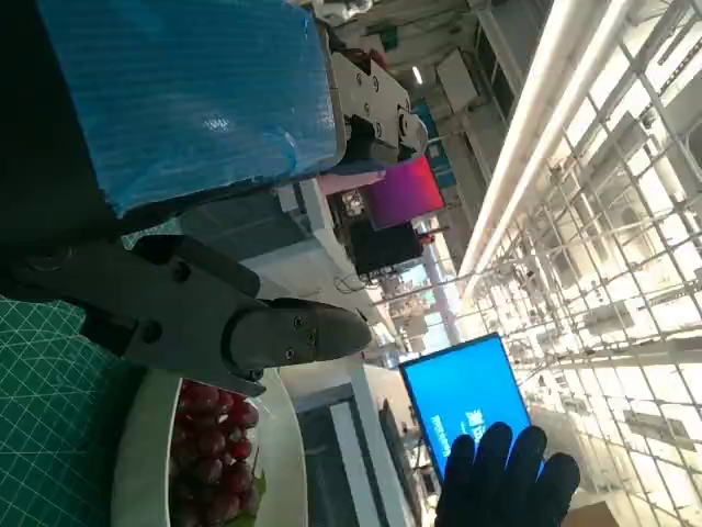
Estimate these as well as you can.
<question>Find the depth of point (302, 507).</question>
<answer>Around 0.413 meters</answer>
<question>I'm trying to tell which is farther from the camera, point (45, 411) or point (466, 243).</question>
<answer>Point (466, 243)</answer>
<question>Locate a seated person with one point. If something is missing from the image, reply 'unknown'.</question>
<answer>unknown</answer>
